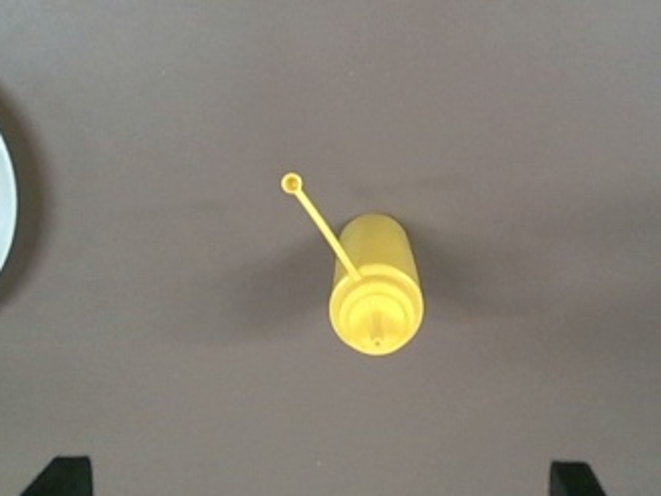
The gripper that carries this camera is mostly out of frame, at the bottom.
Gripper aimed at the yellow squeeze bottle, within 4 cm?
Answer:
yes
So how far away from us is the yellow squeeze bottle in this picture?
Answer:
37.9 cm
